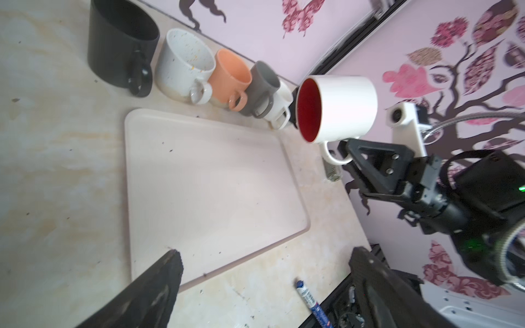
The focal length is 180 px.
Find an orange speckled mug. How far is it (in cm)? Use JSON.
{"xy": [230, 79], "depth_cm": 38.0}
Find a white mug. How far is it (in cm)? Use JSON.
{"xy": [336, 108], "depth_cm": 21.9}
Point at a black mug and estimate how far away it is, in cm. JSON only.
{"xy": [124, 34], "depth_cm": 25.1}
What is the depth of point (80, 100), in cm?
26.6
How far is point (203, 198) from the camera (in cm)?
32.0
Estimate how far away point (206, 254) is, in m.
0.285
